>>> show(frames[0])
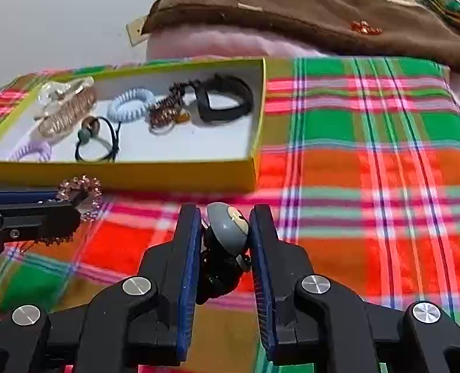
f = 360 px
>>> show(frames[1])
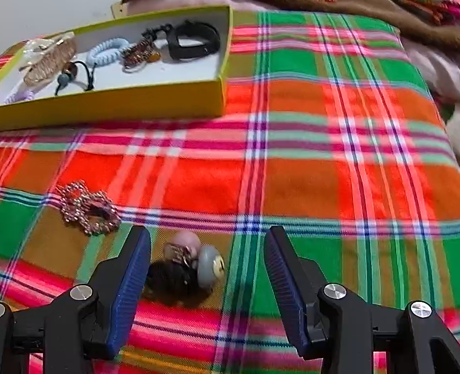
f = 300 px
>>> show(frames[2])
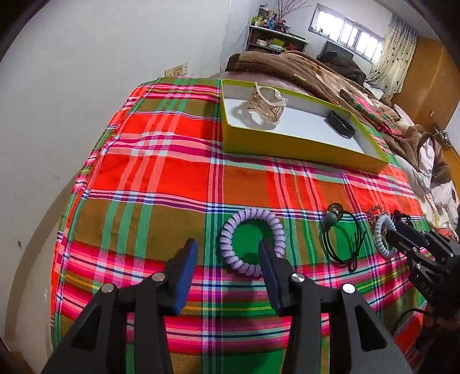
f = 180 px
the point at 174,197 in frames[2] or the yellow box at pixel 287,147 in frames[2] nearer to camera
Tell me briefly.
It's the point at 174,197 in frames[2].
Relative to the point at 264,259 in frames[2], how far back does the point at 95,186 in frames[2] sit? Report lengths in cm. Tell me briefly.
Approximately 3.6 cm.
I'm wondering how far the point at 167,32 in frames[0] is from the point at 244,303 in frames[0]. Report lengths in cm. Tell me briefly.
Approximately 50.0 cm.
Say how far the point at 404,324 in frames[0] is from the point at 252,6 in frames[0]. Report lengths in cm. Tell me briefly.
About 52.8 cm, straight-line.
